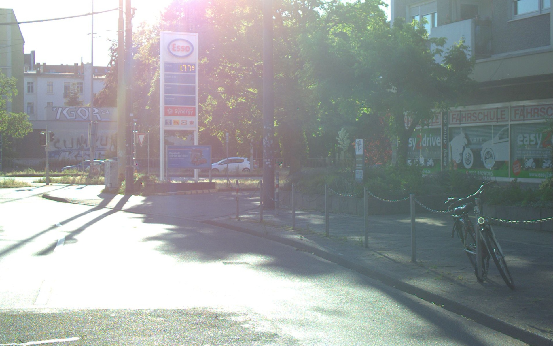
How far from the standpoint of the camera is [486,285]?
11.1m

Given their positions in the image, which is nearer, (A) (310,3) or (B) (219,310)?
(B) (219,310)

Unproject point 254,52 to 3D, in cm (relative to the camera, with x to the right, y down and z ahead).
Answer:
(-100, -573, 4874)

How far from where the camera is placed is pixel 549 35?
2851cm

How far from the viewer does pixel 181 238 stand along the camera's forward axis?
1946 cm

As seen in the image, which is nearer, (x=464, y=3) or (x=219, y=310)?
(x=219, y=310)

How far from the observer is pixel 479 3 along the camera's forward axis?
33660 millimetres

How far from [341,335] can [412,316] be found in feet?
4.75

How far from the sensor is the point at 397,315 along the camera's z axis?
32.5 ft

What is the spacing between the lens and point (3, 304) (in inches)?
416

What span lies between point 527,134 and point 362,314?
832 inches

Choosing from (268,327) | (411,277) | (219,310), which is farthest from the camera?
(411,277)

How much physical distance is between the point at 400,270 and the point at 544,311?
11.9 feet

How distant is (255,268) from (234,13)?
1624 inches

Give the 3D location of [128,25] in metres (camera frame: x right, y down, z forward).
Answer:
(-6.75, -6.60, 45.52)

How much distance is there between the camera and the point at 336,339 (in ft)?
28.0

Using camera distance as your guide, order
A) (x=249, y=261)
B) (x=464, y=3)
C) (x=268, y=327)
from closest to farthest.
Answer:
(x=268, y=327)
(x=249, y=261)
(x=464, y=3)

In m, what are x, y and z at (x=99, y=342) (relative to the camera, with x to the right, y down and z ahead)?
(-1.45, 1.42, 8.17)

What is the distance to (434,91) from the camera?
2604 centimetres

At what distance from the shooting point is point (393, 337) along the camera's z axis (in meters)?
8.60

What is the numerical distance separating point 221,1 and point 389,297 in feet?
135

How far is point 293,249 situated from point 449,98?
1151cm

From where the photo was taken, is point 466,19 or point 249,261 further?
point 466,19
